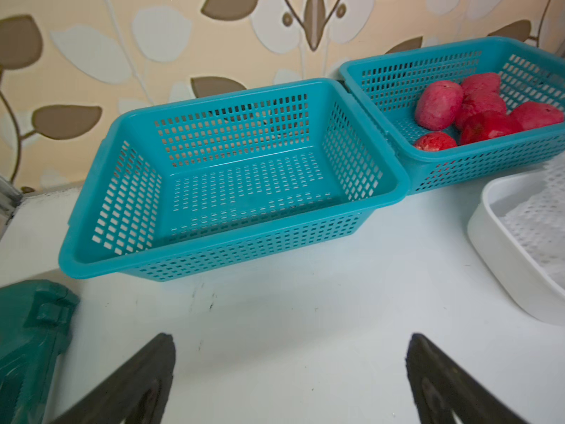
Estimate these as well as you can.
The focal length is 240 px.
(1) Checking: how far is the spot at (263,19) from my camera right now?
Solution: ~14.0 inches.
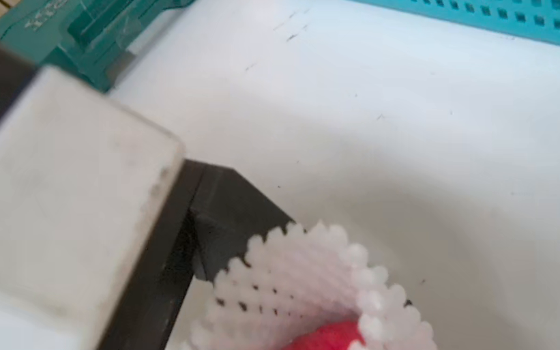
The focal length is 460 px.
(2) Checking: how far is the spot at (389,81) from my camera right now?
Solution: ~11.1 inches.
